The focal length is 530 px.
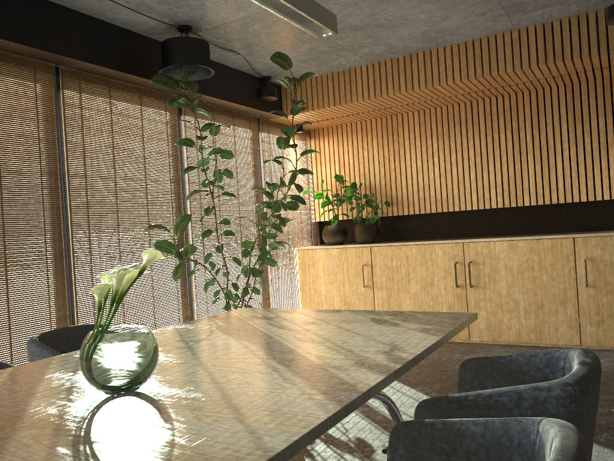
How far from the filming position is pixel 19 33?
4.06 metres

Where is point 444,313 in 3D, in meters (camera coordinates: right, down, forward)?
(0.86, 0.52, 3.34)

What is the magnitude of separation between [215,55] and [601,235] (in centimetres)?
463

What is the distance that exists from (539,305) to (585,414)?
15.1 feet

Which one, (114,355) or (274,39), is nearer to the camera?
(114,355)

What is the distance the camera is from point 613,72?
599 cm

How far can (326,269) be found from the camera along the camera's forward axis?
752 cm

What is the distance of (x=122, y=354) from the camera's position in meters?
1.95

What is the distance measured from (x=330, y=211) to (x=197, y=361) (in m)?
5.80

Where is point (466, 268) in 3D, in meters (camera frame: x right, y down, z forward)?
(1.95, 0.47, 6.52)

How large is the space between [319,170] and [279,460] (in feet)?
23.0

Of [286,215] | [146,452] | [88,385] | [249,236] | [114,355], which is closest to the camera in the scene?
[146,452]

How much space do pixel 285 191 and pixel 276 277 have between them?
124 cm

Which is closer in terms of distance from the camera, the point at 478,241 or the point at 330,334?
the point at 330,334

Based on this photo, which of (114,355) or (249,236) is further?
(249,236)

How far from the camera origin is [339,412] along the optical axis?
1.69m

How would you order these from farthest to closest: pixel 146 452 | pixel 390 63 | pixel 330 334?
pixel 390 63, pixel 330 334, pixel 146 452

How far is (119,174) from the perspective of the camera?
510 centimetres

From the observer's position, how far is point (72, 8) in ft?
14.6

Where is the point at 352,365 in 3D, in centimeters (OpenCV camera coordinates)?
(19, 56, 223)

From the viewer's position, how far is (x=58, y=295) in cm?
449

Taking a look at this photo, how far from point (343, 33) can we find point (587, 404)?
4.50m

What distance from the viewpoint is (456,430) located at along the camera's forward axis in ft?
5.52
